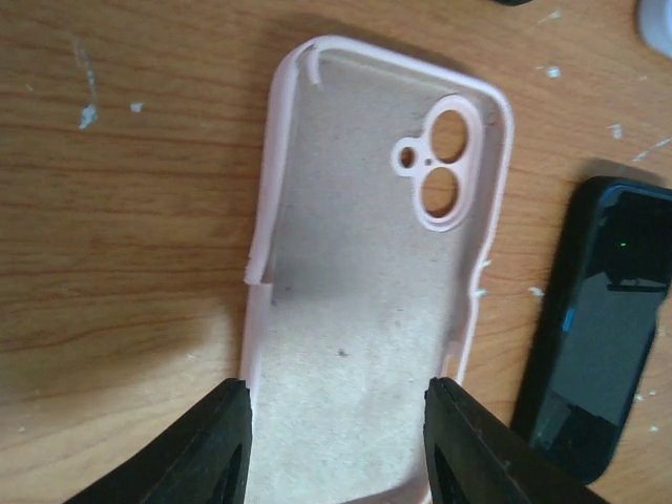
[request] What is the position of the phone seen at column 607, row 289 in centimeters, measured from the camera along the axes x forward, y left, z up?
[reply] (17.3, -11.7, -1.5)
